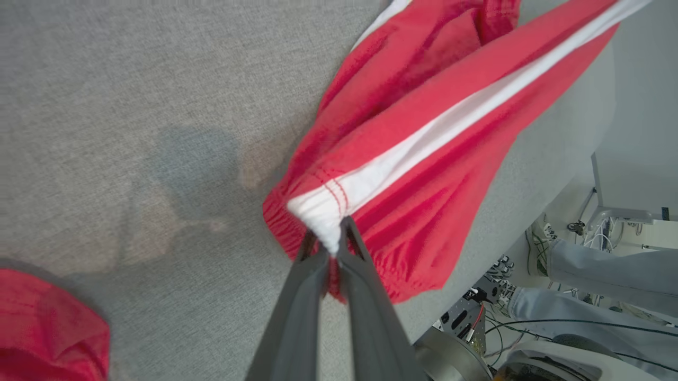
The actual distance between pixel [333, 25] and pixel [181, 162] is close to 0.14 m.
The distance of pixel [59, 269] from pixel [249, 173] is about 0.10 m.
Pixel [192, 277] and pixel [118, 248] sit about 0.04 m from each other.
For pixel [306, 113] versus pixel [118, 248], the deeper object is pixel [306, 113].
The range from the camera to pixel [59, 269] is 0.12 m.
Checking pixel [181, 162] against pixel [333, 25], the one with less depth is pixel [181, 162].
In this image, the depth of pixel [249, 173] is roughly 0.16 m.
